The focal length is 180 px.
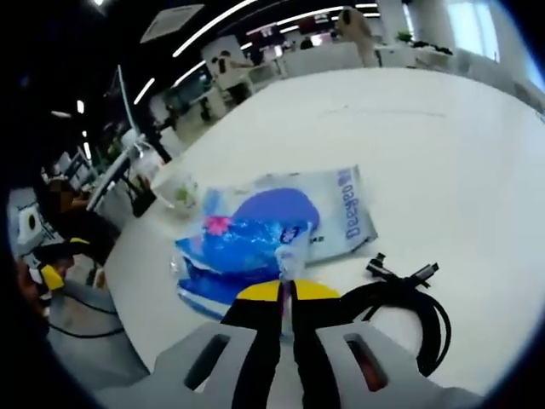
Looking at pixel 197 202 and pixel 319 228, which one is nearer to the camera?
pixel 319 228

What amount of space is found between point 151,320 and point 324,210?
10.56 inches

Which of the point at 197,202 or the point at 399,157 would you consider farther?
the point at 197,202

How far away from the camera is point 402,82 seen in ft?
1.312

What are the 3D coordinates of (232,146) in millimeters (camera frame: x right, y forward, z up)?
(-110, 402, 125)

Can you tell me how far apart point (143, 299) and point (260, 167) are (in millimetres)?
292

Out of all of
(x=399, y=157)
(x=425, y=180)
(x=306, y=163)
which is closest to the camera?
(x=425, y=180)

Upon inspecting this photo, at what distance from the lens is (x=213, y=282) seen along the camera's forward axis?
152 mm

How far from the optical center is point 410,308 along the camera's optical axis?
9.2 centimetres

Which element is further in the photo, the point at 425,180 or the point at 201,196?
the point at 201,196

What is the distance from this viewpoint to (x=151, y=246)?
0.263 meters

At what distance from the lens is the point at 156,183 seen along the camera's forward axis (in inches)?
9.06

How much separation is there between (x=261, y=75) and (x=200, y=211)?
2.688 m

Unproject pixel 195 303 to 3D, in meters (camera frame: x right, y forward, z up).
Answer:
(-0.088, 0.151, -0.108)

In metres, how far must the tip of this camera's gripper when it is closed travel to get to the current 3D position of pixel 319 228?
0.055

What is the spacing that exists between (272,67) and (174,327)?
2.866 m

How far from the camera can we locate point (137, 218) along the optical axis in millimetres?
372

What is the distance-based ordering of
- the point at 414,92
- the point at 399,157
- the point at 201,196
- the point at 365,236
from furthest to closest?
1. the point at 414,92
2. the point at 201,196
3. the point at 399,157
4. the point at 365,236

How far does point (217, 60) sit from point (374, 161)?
3354 millimetres

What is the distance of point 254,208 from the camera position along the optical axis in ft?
0.699

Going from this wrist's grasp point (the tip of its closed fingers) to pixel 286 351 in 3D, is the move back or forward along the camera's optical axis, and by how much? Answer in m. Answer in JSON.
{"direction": "back", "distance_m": 0.021}

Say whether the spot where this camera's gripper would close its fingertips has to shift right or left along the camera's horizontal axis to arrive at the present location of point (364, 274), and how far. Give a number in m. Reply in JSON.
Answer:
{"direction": "right", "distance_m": 0.060}

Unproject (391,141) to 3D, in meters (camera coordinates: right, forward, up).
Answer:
(0.170, 0.228, 0.090)

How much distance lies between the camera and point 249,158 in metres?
0.329

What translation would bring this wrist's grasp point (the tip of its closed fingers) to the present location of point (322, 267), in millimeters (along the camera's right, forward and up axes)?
(26, 22, -4)

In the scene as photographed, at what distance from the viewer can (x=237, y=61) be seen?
228.2 centimetres

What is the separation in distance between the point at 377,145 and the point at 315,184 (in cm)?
12.6
